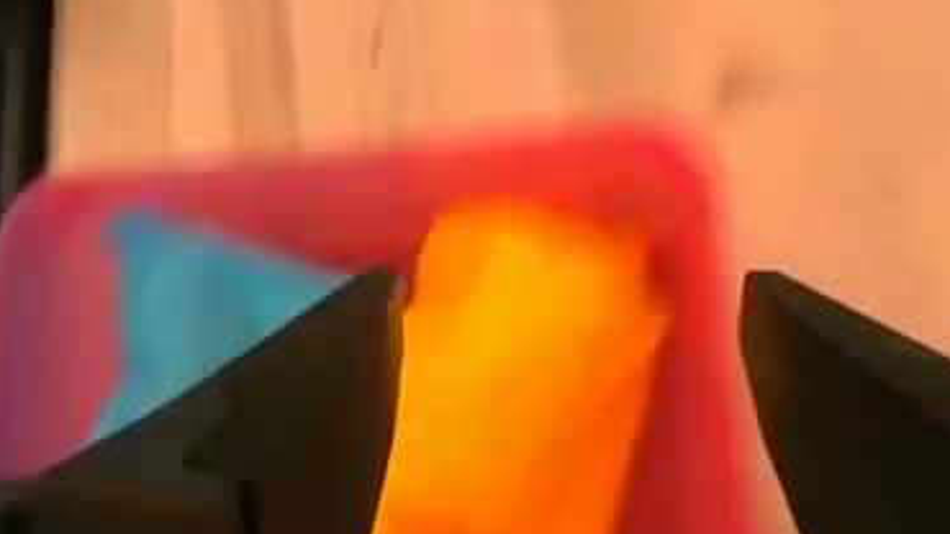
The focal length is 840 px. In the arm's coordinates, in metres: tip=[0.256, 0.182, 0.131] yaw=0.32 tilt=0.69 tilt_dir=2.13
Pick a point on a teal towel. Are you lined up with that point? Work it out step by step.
Teal towel: at (216, 291)
Spot straight below the gripper: (635, 365)
Gap right in the image ≈ -0.108 m
Gap up in the image ≈ 0.019 m
Image right, in the arm's axes = (cos(yaw), sin(yaw)) = (cos(0.32), sin(0.32)) = (0.949, 0.315)
Image up, in the arm's axes = (-sin(yaw), cos(yaw)) = (-0.315, 0.949)
Move = gap right · image right + gap up · image up = -0.108 · (0.949, 0.315) + 0.019 · (-0.315, 0.949) = (-0.108, -0.016) m
Target = tip + move = (0.256, 0.182) + (-0.108, -0.016) = (0.148, 0.166) m
Length of the move = √((-0.108)² + (-0.016)²) = 0.109 m
Lined up (within 0.02 m)? 0.109 ≥ 0.02, so no
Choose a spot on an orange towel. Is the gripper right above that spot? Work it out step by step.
Orange towel: at (537, 314)
Spot straight below the gripper: (635, 365)
Gap right in the image ≈ -0.022 m
Gap up in the image ≈ 0.010 m
Image right, in the arm's axes = (cos(yaw), sin(yaw)) = (cos(0.32), sin(0.32)) = (0.949, 0.315)
Image up, in the arm's axes = (-sin(yaw), cos(yaw)) = (-0.315, 0.949)
Move = gap right · image right + gap up · image up = -0.022 · (0.949, 0.315) + 0.010 · (-0.315, 0.949) = (-0.024, 0.003) m
Target = tip + move = (0.256, 0.182) + (-0.024, 0.003) = (0.232, 0.185) m
Length of the move = √((-0.024)² + 0.003²) = 0.024 m
Lined up (within 0.02 m)? 0.024 ≥ 0.02, so no
